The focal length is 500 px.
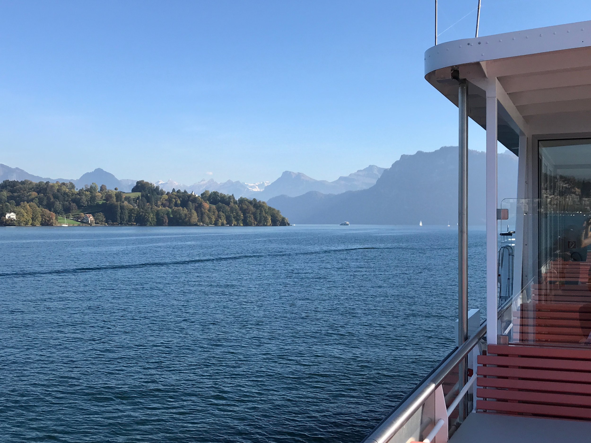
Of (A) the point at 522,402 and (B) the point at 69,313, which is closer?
(A) the point at 522,402

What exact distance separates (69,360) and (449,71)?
814 inches

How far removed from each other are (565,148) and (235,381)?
48.9 ft

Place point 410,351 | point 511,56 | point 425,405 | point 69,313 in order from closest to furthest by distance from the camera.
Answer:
point 425,405
point 511,56
point 410,351
point 69,313

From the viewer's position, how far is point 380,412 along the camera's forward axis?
47.3ft

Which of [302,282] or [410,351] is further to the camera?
[302,282]

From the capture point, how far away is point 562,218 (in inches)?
159

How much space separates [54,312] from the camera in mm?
29516

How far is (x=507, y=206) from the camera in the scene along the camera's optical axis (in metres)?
3.85

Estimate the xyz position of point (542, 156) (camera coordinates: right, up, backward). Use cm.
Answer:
(246, 65, -495)

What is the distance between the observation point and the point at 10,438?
14.2 metres

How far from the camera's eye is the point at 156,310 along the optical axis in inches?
1193

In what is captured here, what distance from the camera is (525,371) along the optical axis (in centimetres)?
360

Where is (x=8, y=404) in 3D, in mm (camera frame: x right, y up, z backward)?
(-9231, -5893, -15984)

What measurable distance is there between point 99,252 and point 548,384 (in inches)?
2723

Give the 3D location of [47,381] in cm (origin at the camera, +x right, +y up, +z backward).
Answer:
(-898, -579, -1798)

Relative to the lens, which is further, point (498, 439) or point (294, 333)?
point (294, 333)

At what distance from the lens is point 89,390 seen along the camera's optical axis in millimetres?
17031

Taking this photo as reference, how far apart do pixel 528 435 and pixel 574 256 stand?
4.95 feet

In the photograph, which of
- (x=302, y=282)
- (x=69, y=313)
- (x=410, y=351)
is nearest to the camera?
(x=410, y=351)

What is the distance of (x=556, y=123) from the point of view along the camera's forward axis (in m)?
4.95

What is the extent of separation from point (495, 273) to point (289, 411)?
12542 mm

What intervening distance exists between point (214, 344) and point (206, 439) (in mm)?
9025
